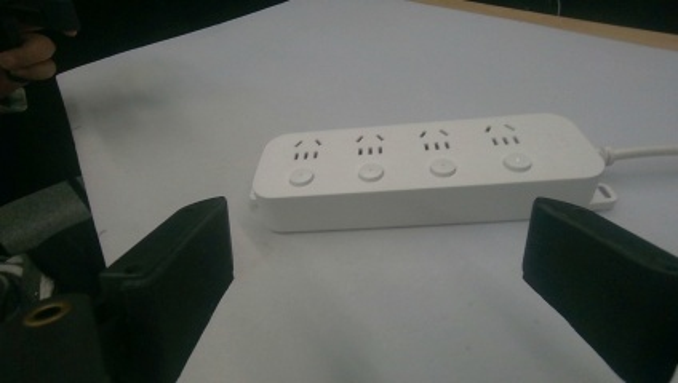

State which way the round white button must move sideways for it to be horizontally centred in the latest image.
Left.

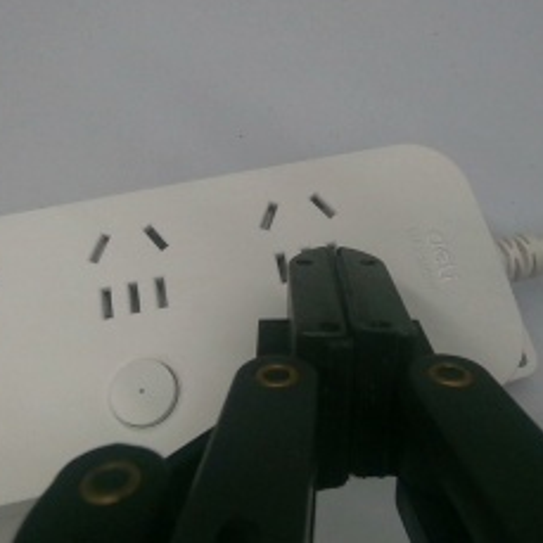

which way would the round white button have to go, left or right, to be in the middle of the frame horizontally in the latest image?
Right.

